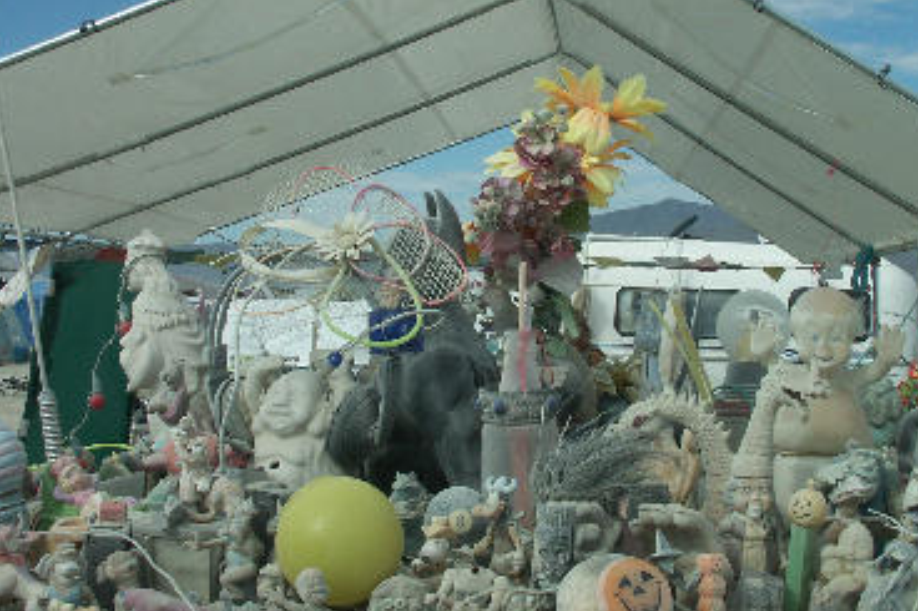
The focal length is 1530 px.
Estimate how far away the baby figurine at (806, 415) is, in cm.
158.0
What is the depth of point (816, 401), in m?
1.520
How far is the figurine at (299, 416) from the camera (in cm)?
150.0
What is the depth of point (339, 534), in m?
1.303
